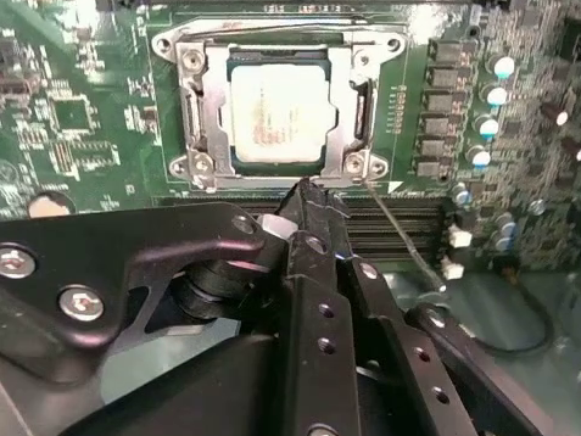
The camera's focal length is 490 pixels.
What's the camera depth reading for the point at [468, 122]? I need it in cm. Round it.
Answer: about 22 cm
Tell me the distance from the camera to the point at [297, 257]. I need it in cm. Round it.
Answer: about 11 cm
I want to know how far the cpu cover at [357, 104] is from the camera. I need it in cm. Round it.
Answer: about 21 cm
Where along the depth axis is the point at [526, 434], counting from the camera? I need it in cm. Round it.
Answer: about 9 cm
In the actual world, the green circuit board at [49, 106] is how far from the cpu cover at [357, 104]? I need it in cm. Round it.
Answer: about 13 cm
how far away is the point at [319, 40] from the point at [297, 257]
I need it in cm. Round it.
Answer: about 12 cm
